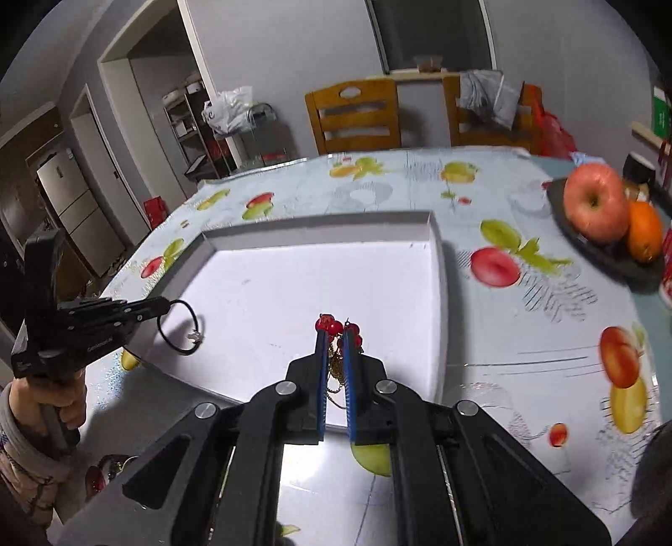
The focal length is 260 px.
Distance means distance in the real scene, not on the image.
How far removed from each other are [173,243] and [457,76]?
1.090m

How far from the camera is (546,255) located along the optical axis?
0.197m

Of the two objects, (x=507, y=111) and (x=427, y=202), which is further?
(x=507, y=111)

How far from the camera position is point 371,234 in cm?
25.9

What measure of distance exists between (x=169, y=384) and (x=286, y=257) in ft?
0.605

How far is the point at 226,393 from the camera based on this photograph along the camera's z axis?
0.178 metres

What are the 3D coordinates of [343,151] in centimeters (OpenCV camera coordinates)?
(5.0, -56.8, 109.4)

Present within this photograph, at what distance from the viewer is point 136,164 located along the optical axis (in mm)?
1643

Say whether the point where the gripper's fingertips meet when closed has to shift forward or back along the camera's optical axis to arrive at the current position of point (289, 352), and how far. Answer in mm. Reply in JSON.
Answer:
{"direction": "forward", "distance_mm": 67}

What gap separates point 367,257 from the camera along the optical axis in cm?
25.3

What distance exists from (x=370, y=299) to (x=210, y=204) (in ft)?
1.466

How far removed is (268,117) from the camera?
1.041 metres

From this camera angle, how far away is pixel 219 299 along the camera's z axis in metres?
0.262

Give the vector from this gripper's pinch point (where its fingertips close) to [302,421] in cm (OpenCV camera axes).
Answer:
(-1.0, 0.8, -5.9)

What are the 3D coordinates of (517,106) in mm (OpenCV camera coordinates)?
(705, -647, 633)

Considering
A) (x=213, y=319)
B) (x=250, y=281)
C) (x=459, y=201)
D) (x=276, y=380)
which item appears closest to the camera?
(x=276, y=380)

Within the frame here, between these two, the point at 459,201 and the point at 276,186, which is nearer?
the point at 459,201

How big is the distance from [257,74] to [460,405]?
1.471m

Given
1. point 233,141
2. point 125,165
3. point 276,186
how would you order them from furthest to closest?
1. point 125,165
2. point 233,141
3. point 276,186

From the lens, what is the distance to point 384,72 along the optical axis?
872 millimetres

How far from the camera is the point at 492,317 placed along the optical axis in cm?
17.4

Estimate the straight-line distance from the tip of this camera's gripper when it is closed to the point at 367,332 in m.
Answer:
0.069

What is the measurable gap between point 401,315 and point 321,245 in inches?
5.03

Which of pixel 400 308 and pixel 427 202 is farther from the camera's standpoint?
pixel 427 202

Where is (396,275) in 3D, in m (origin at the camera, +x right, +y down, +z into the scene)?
(0.057, 0.000, 0.228)

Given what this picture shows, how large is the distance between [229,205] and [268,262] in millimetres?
245

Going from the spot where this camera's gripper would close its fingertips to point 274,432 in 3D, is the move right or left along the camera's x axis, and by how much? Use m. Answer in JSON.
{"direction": "left", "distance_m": 0.018}
